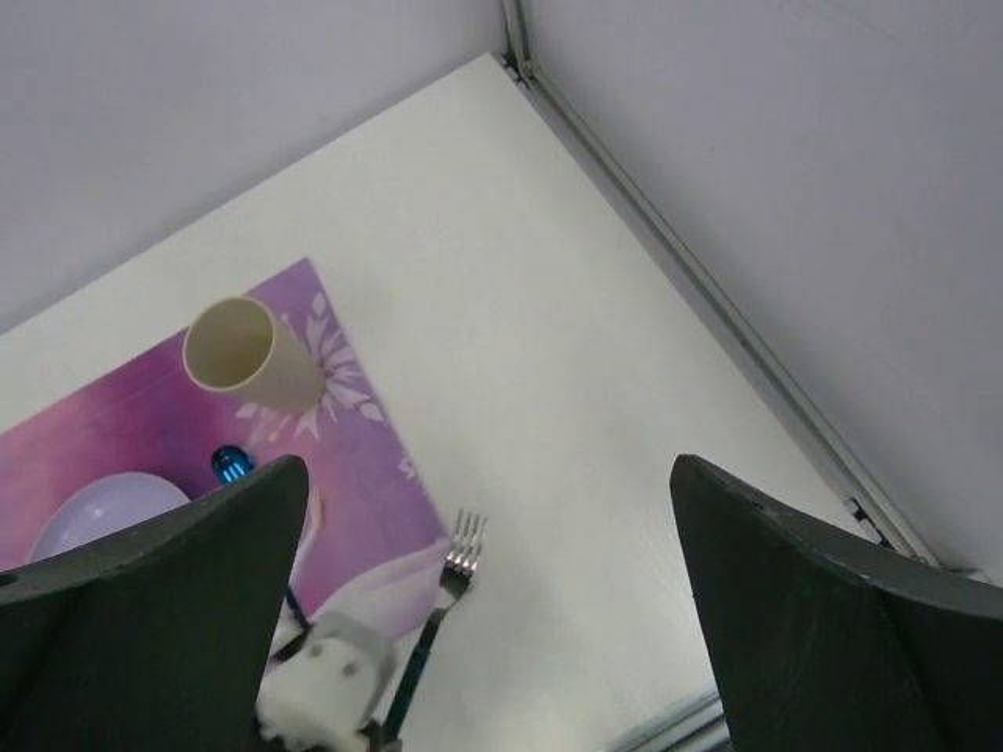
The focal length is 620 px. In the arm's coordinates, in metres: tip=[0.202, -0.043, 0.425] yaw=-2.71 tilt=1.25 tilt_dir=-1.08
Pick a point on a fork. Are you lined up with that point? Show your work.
Fork: at (467, 533)
Where the gripper would land if lowered vertically: (582, 574)
Offset right in the image ≈ -0.103 m
Offset up in the image ≈ 0.037 m
Image right, in the arm's axes = (cos(yaw), sin(yaw)) = (cos(-2.71), sin(-2.71)) = (-0.908, -0.418)
Image up, in the arm's axes = (-sin(yaw), cos(yaw)) = (0.418, -0.908)
Move = offset right × image right + offset up × image up = -0.103 × (-0.908, -0.418) + 0.037 × (0.418, -0.908) = (0.109, 0.009) m
Goal = tip + move = (0.202, -0.043) + (0.109, 0.009) = (0.311, -0.034) m
Length of the move = √(0.109² + 0.009²) = 0.109 m
Lined up (within 0.02 m)? 0.109 ≥ 0.02, so no
